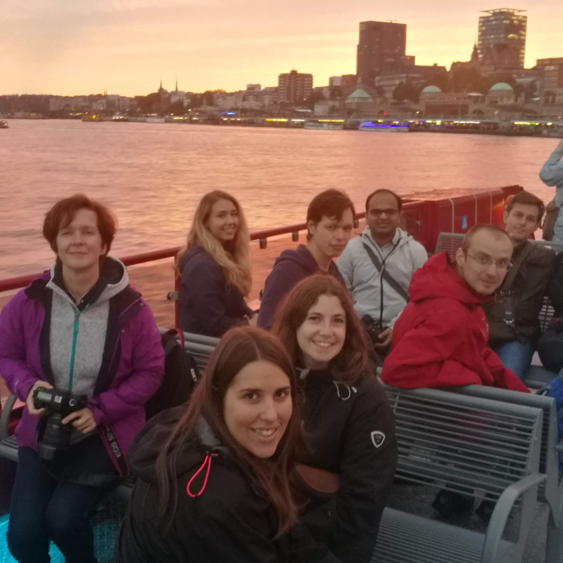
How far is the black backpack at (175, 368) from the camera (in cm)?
357.0
